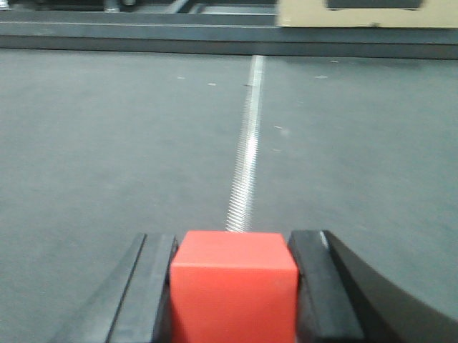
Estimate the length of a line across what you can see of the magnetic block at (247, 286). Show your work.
Real size ≈ 3.2 cm
Edge pixels: (170, 286), (297, 286)
Size in the image = 297 − 170 = 127 px
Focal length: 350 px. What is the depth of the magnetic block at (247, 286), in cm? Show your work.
Depth = focal length × real size / size in the image = 350 × 3.2 / 127 = 8.8 cm
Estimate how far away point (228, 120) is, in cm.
73.5
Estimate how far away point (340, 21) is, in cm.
92.8
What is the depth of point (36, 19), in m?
1.12
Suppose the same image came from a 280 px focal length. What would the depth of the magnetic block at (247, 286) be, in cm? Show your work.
Depth = focal length × real size / size in the image = 280 × 3.2 / 127 = 7.1 cm
